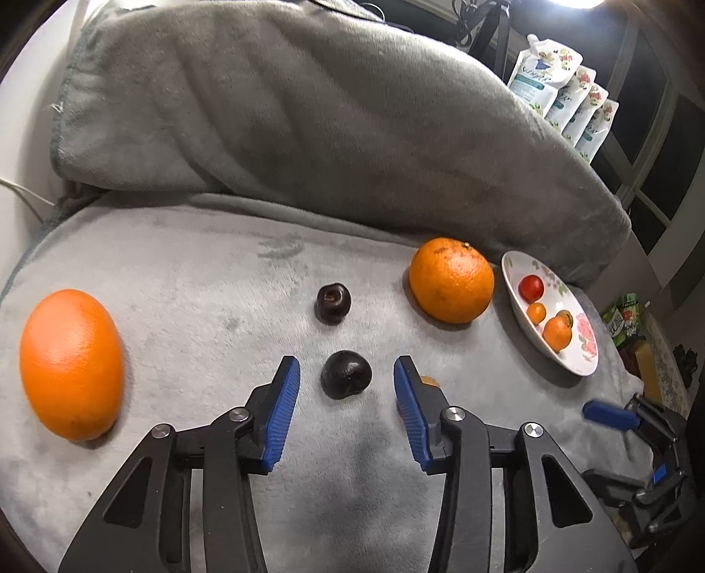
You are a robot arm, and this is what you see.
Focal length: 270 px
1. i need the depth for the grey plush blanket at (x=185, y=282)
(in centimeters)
Approximately 16.0 centimeters.
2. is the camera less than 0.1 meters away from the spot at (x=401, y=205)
No.
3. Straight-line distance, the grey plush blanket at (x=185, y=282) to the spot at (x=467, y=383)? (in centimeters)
Approximately 21.2 centimeters.
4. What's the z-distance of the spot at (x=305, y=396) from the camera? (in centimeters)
Approximately 14.0 centimeters.
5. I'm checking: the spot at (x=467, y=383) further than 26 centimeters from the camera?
No.
